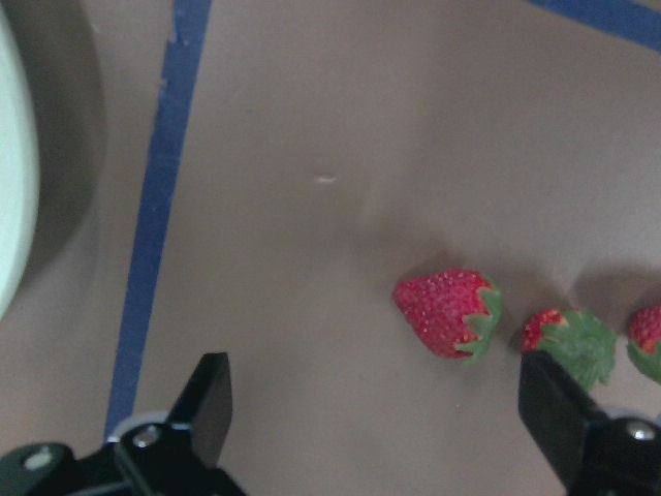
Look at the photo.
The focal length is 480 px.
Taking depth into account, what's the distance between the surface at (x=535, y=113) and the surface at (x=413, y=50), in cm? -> 4.5 cm.
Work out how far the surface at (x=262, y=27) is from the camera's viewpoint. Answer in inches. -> 5.4 in.
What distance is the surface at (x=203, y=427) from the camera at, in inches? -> 4.6 in.
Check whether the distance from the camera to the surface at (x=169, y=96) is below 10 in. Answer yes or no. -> Yes.
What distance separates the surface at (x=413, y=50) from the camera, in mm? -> 143 mm.
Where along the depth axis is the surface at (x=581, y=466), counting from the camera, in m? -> 0.093 m.
